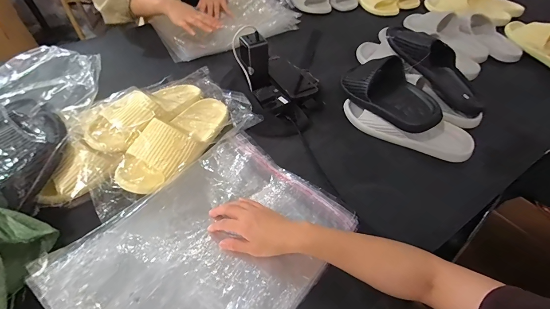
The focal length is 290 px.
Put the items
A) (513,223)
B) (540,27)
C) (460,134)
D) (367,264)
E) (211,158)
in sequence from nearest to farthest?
(367,264) < (211,158) < (460,134) < (540,27) < (513,223)

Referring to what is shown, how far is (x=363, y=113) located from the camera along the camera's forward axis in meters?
0.622

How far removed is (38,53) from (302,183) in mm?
595

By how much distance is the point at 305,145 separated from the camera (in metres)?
0.598

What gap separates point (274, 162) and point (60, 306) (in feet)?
1.235

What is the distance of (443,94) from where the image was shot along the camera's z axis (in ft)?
2.142

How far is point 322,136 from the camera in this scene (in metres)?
0.605

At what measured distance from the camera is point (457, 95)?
64.0cm

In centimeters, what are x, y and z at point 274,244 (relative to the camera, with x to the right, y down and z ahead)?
(-0.1, 13.2, 42.0)

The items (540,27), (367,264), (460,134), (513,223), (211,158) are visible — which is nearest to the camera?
(367,264)

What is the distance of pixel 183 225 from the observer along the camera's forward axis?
478 millimetres

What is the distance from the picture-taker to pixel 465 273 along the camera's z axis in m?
0.376

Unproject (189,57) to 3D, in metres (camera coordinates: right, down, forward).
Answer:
(-0.240, -0.274, 0.804)

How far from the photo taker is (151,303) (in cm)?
39.5

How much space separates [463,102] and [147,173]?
2.213 feet

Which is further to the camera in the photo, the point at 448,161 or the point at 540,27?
the point at 540,27

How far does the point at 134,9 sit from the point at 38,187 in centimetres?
60.7

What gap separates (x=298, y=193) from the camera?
50.5 centimetres

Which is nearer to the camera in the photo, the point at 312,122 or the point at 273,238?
the point at 273,238

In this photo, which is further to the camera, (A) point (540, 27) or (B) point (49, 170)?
(A) point (540, 27)

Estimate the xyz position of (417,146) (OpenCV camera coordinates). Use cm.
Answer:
(29.3, -1.6, 58.8)

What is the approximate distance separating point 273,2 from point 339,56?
0.288 meters

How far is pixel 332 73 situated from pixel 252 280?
68.6 centimetres
